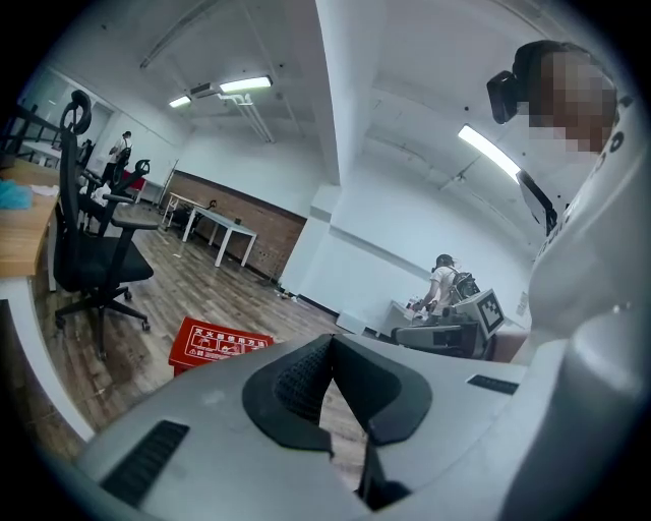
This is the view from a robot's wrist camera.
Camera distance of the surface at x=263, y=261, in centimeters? Close to 297.6 cm.
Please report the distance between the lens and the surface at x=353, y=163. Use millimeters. Maybe 2545 mm.
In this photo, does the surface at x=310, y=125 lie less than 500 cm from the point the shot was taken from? Yes
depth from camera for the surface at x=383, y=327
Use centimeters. Close to 258.3 cm.
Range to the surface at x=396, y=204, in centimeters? Its depth is about 257.6 cm.
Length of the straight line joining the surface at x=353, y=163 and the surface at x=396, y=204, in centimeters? I'd say 108.2 cm.
